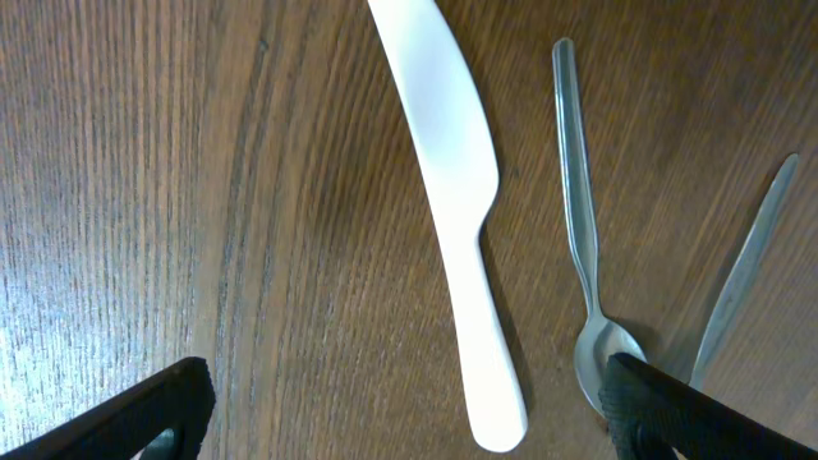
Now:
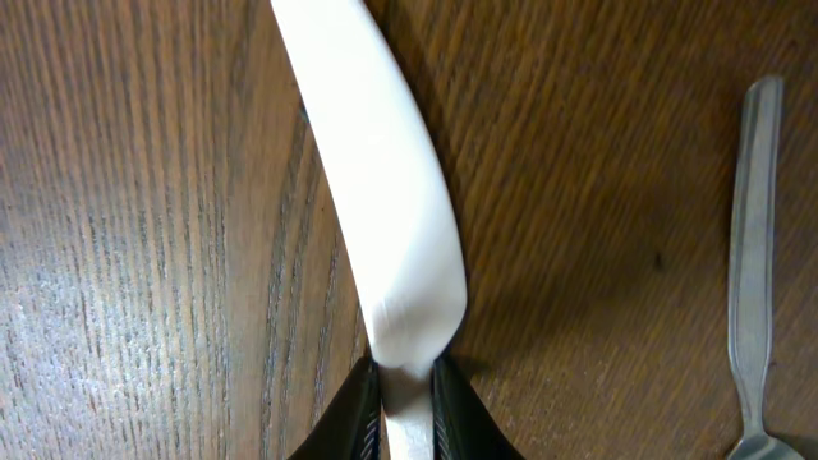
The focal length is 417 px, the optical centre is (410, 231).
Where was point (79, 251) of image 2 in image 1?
[80, 141]
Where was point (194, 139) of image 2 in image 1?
[181, 58]
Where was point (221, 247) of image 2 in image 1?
[195, 144]
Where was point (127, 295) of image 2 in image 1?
[115, 182]
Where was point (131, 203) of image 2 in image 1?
[127, 104]
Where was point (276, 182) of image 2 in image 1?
[240, 94]
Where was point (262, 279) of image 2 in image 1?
[226, 172]
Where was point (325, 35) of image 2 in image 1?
out of view
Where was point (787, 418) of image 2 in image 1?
[617, 303]
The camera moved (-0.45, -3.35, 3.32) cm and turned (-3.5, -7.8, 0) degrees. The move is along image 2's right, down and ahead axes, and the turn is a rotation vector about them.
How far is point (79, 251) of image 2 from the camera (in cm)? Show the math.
Same point in image 1: (80, 141)
Lens distortion: small
With the camera's turn undone = (80, 141) rotated by (3.5, 7.8, 0) degrees = (160, 123)
Shift in y = 123 - 251 = -128 px
Pixels from centre = 123 - 231 = -108 px
Depth = (focal length * move down - pixels from centre * move ahead) / shift = (417 * (-3.35) - (-108) * 3.32) / (-128) = (-1396.95 - (-358.56)) / (-128) = -1038.39 / (-128) = 8.1 cm
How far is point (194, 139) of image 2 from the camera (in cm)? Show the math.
Same point in image 1: (181, 58)
Lens distortion: small
With the camera's turn undone = (181, 58) rotated by (3.5, 7.8, 0) degrees = (245, 39)
Shift in y = 39 - 139 = -100 px
Pixels from centre = 39 - 231 = -192 px
Depth = (focal length * move down - pixels from centre * move ahead) / shift = (417 * (-3.35) - (-192) * 3.32) / (-100) = (-1396.95 - (-637.44)) / (-100) = -759.51 / (-100) = 7.6 cm
